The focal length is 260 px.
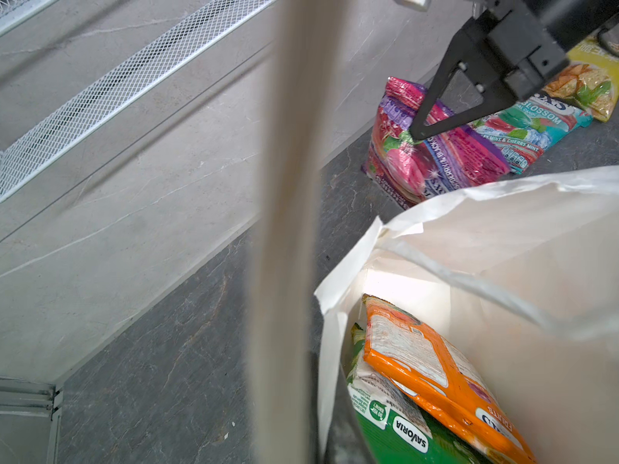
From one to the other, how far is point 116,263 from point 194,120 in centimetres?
27.4

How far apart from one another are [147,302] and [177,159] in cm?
28.0

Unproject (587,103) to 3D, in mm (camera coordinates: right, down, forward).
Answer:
(422, -182, 366)

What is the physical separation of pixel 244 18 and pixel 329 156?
0.310 metres

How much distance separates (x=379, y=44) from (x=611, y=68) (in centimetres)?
36.0

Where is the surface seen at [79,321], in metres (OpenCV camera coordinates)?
(-0.417, 0.151, 0.501)

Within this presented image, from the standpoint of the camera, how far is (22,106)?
313mm

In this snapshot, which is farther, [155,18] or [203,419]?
[203,419]

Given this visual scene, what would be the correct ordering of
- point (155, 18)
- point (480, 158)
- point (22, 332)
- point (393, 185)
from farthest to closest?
point (22, 332) → point (155, 18) → point (393, 185) → point (480, 158)

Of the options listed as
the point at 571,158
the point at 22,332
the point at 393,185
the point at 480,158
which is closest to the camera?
the point at 480,158

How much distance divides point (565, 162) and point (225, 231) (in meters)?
0.583

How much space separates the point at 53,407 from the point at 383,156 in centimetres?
69.3

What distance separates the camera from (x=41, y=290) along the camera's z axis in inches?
17.28

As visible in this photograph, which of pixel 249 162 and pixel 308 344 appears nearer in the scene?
pixel 308 344

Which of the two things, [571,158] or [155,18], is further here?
[571,158]

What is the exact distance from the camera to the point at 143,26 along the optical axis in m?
0.324

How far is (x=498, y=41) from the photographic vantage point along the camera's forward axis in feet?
0.510

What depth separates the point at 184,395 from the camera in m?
0.405

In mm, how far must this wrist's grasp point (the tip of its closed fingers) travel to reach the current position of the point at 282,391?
16

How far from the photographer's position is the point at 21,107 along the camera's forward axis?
31.3cm

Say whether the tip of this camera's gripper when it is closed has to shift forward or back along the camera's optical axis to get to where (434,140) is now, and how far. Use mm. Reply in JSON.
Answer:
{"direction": "forward", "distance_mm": 138}

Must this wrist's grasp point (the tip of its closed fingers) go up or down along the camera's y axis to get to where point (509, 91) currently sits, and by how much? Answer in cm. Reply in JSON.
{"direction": "up", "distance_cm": 13.9}

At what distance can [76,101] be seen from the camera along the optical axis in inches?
12.14

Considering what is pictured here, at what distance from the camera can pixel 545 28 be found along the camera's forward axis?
0.156m

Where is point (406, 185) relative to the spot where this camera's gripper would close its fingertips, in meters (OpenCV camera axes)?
(0.095, -0.092, 0.162)

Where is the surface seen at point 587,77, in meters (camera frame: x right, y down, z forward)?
(0.421, -0.217, 0.363)

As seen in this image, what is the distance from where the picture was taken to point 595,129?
1.190ft
